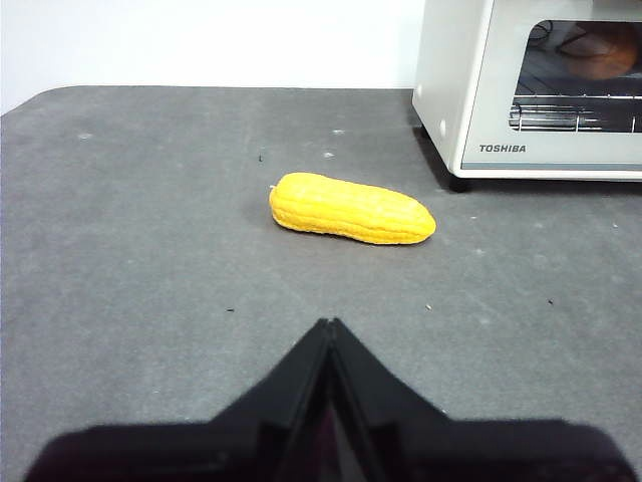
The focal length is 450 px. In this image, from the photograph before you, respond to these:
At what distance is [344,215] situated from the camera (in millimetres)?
354

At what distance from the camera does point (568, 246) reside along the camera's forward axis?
1.215ft

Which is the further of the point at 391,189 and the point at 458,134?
the point at 391,189

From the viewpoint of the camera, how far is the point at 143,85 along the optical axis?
707mm

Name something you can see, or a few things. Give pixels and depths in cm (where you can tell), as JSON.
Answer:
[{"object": "potato", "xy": [602, 50]}, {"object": "corn cob", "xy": [351, 208], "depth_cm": 35.2}]

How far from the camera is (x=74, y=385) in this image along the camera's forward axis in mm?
249

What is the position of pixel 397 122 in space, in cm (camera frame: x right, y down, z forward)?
(9.2, -15.9, 60.5)

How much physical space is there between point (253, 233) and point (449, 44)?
24.8 cm

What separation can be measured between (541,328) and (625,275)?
4.05 inches

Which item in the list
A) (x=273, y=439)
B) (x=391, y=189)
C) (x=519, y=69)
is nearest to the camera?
(x=273, y=439)

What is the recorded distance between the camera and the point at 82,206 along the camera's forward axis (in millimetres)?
405

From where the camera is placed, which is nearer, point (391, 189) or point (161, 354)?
point (161, 354)

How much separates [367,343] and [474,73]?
0.766ft

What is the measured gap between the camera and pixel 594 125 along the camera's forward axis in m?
0.39

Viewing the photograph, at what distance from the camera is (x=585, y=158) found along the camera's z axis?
0.41 meters

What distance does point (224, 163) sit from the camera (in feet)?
1.60

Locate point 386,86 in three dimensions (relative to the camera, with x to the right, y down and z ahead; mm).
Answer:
(94, -251, 739)

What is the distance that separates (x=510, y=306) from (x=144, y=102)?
1.832 ft
